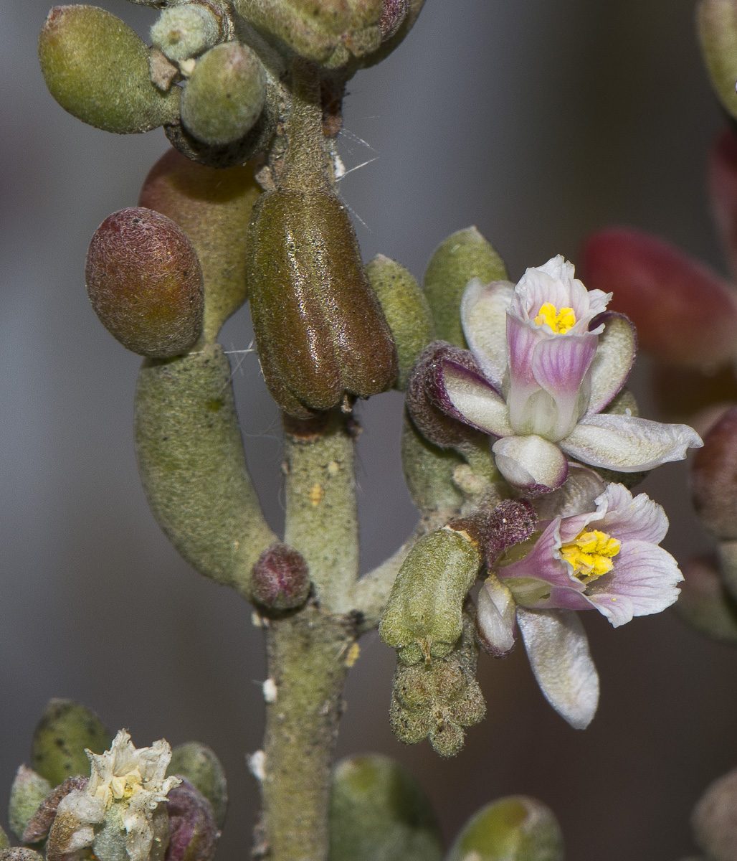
What's the camera's distance to the flower petal located at (x=628, y=443)? Use mm. -> 62 mm.
From the flower petal located at (x=628, y=443), how far is the pair of white flowers located at (x=545, y=455)? Use mm. -> 4 mm.
Please tell me the depth of the pair of white flowers located at (x=545, y=455) as seen from the camera. Use mm. -> 61 mm.
What's the distance from my viewpoint to the surface at (x=333, y=288)? Use mm. -> 61 mm.
For this image, determine the depth of the surface at (x=312, y=372). Use mm. -> 61 mm.
Find the depth of the surface at (x=324, y=477). Use mm. -> 67 mm.
How far would I have to move to get from the surface at (x=324, y=477) to the surface at (x=312, y=372) in a straight line? Use mm. -> 8 mm.
How far off is the surface at (x=206, y=549) from whoever took this picture? Use mm. -> 68 mm.
